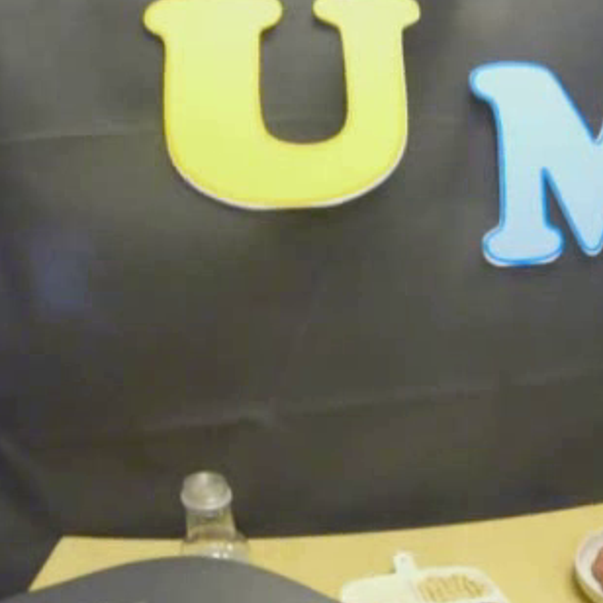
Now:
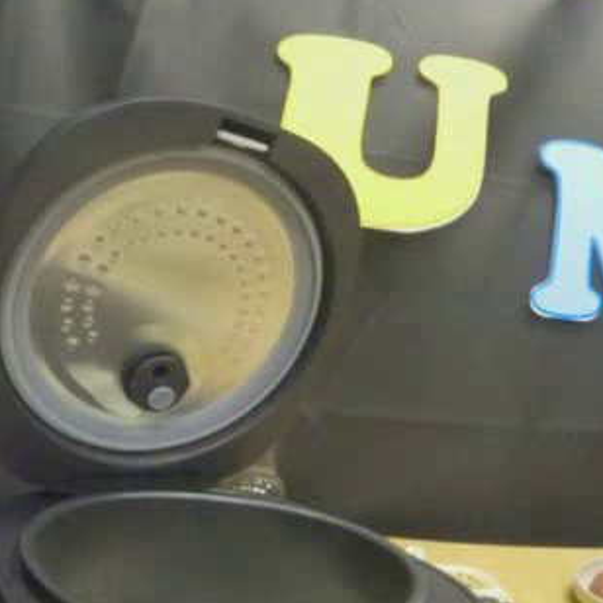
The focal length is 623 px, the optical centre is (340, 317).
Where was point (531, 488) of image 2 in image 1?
[517, 448]
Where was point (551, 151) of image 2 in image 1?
[482, 78]
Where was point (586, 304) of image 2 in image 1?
[546, 243]
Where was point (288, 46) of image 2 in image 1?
[157, 12]
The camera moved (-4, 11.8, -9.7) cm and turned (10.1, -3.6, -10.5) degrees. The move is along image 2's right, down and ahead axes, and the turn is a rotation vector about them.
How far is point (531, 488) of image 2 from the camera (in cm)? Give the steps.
Same point in image 1: (517, 448)
Lens distortion: too large to triangulate
Depth by eye ≈ 90.9 cm
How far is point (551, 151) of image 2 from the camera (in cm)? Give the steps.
Same point in image 1: (482, 78)
Lens distortion: too large to triangulate
Depth by eye ≈ 90.8 cm
